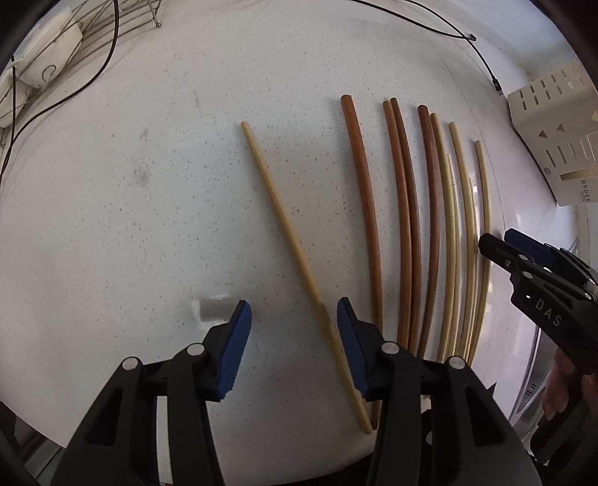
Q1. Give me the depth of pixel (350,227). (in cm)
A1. roughly 13.5 centimeters

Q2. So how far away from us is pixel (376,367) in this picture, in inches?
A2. roughly 2.8 inches

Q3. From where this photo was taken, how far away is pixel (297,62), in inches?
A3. roughly 5.1 inches

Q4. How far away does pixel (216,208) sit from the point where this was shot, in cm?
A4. roughly 12.5 centimeters

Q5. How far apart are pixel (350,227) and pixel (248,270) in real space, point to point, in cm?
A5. roughly 6.5 centimeters

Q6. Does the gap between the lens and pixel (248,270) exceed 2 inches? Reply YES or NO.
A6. YES

